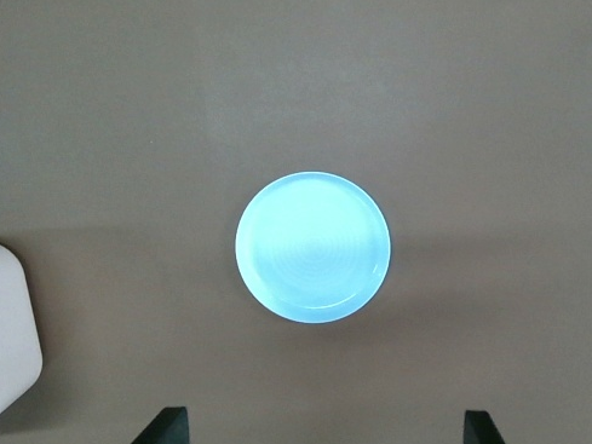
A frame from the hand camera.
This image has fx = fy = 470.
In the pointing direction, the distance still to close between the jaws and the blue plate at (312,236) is 0.418 m.
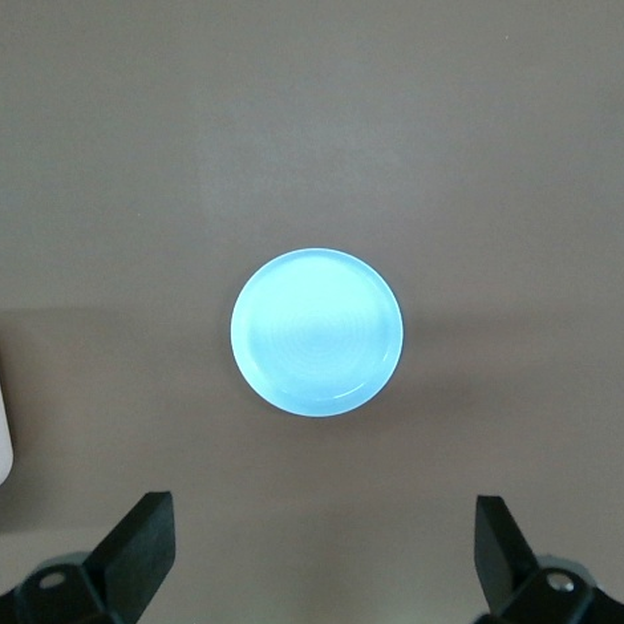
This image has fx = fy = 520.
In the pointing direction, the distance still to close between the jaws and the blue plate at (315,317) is 0.409 m.
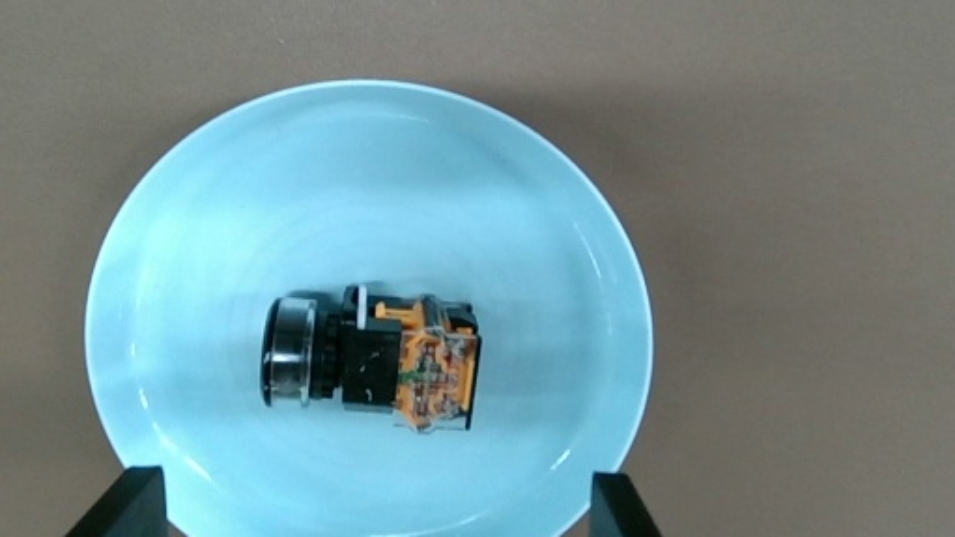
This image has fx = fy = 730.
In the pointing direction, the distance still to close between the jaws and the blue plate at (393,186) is 0.081 m.
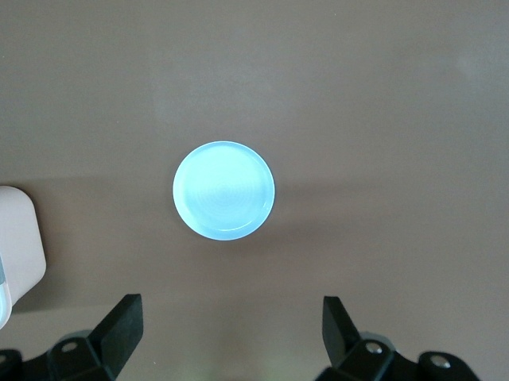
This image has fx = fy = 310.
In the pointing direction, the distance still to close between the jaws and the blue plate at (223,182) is 0.418 m.
